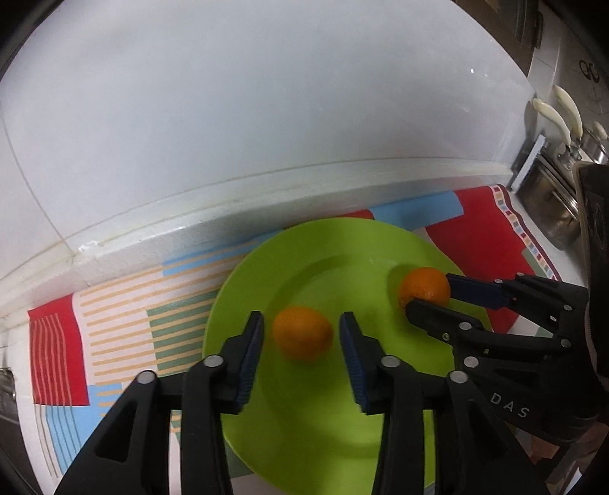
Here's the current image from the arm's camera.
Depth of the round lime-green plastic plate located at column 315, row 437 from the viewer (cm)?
10.8 cm, roughly.

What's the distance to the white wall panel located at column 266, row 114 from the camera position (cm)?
It's 12.7 cm away.

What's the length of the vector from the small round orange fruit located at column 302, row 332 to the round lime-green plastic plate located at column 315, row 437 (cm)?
About 6.9 cm, straight-line.

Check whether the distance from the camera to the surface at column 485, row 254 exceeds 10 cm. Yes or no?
yes

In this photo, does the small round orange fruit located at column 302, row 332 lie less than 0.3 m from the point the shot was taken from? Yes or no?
yes

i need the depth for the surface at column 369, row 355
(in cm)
It's 8.1 cm away.

